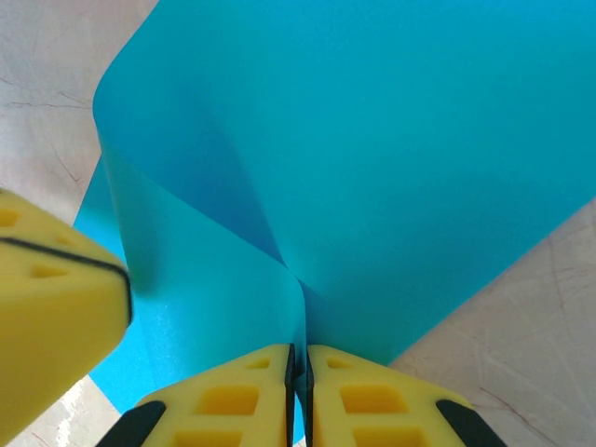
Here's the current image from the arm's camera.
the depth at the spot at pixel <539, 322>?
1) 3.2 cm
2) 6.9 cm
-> 2
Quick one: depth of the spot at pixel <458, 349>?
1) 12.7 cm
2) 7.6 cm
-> 2
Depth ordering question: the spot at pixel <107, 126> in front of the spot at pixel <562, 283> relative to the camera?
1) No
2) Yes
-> 1
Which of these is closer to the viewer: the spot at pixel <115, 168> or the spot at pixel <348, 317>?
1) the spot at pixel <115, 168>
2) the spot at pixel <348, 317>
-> 2
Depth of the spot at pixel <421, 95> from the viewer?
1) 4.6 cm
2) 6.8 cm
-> 2
